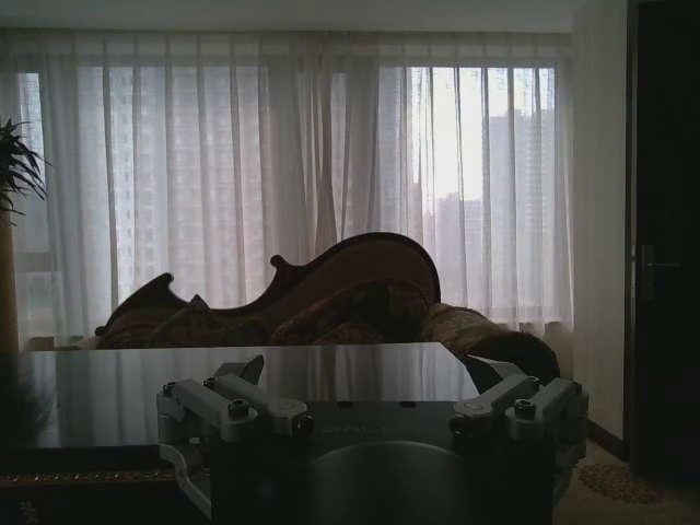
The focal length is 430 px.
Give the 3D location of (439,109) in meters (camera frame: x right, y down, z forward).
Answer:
(0.602, -0.988, 2.716)

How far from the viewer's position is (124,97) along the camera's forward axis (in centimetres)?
260.5

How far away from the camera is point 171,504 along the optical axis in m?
0.46

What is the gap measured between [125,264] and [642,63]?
2.86m

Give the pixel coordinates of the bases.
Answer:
(232,406)

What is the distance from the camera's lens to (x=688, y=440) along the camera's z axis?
177.0cm

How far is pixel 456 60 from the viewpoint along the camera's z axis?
8.876ft

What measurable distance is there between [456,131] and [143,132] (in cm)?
195.7

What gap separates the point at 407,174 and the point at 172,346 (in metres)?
1.74

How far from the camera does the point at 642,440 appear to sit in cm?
180.1

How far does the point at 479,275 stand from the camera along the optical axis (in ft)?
8.99

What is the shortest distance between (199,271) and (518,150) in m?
2.17

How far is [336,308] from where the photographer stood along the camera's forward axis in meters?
1.85

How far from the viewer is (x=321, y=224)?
2.68 meters

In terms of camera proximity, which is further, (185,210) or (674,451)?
(185,210)

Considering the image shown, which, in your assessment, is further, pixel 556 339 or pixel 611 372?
pixel 556 339

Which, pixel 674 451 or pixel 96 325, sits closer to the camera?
pixel 674 451

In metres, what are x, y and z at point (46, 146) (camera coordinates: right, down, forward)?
(-1.838, -0.732, 2.608)
